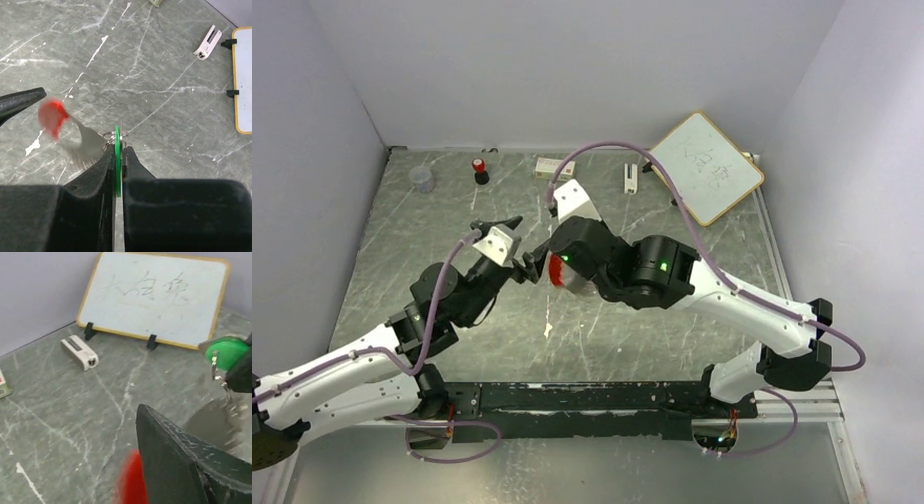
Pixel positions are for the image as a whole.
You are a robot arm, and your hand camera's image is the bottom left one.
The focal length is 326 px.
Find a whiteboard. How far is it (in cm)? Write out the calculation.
Position in the image: (158, 297)
Edge pixels: (84, 294), (220, 307)
Span in the image = √((220 − 84)² + (307 − 294)²) = 137 px
Actual span ≈ 30.0 cm
Depth = focal length × actual span ÷ span in the image = 326 × 30.0 ÷ 137 = 71.4 cm
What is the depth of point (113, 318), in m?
0.73
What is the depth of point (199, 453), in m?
0.09
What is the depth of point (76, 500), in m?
0.47
